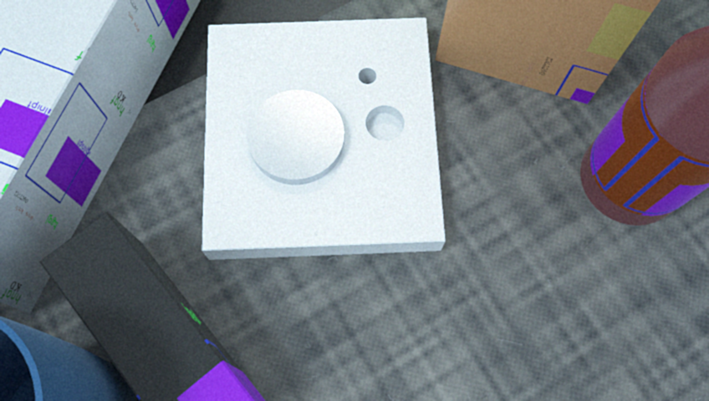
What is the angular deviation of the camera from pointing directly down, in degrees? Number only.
19
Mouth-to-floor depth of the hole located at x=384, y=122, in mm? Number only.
8
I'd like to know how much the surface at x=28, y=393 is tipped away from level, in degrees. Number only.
0
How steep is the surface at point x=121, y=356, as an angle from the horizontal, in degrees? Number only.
0
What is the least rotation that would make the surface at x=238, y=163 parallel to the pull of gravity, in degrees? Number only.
90
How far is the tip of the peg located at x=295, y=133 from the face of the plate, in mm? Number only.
7
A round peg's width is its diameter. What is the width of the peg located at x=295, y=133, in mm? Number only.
42
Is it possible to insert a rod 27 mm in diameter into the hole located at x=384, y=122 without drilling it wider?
no
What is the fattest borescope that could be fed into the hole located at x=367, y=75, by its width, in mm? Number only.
9
